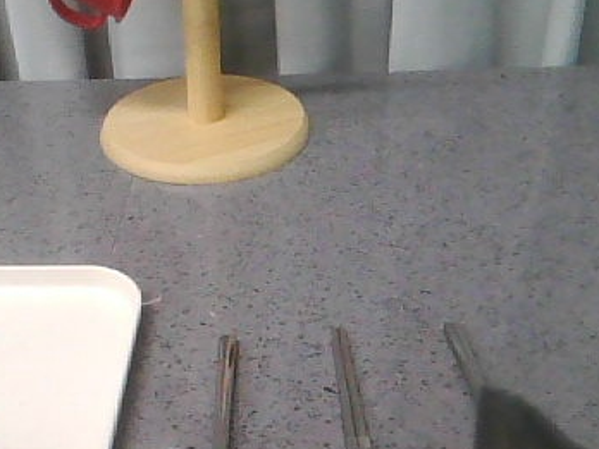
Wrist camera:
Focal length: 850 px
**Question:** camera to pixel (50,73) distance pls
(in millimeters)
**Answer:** roughly 701 mm

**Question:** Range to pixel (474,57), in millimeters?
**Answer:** roughly 695 mm

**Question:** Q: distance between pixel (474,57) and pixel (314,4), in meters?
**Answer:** roughly 0.135 m

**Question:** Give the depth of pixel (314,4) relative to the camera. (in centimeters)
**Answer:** roughly 66.8 cm

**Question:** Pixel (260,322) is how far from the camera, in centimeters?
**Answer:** roughly 43.5 cm

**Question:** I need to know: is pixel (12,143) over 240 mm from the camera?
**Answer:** yes

